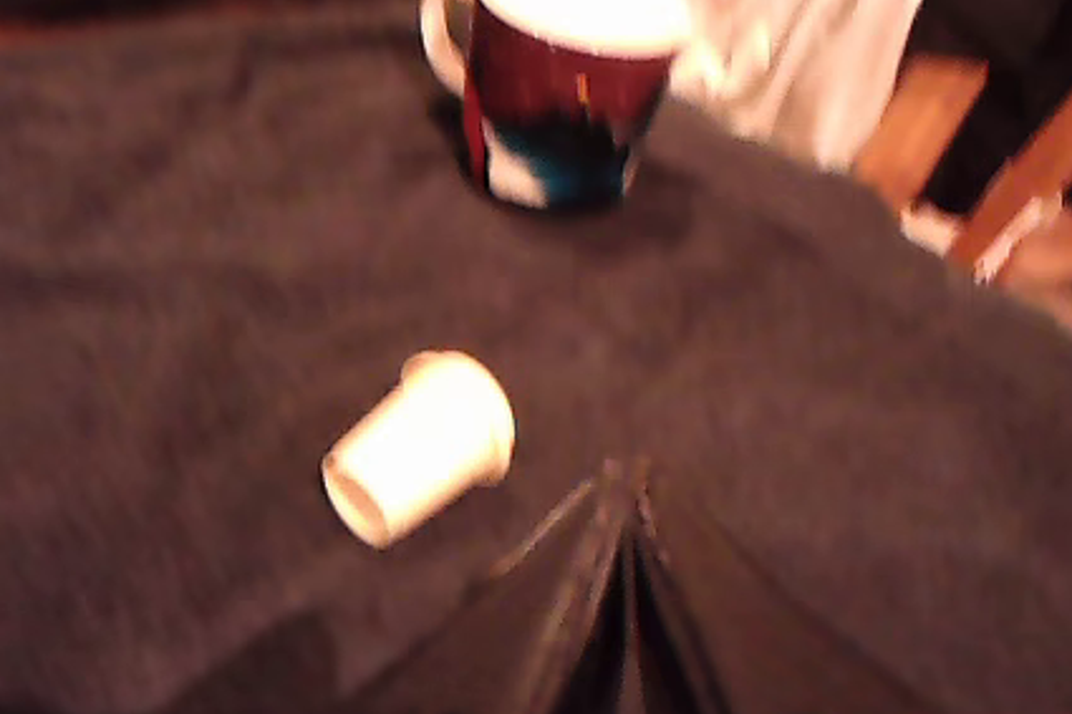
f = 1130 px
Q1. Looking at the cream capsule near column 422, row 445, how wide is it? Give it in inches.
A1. about 1.3 in

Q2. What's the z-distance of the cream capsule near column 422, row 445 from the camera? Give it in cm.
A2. about 29.2 cm

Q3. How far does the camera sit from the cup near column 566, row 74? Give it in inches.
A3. about 15.7 in

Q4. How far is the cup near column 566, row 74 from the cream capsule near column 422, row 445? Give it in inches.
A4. about 6.3 in

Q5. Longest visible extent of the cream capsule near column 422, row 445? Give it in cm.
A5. about 5.2 cm

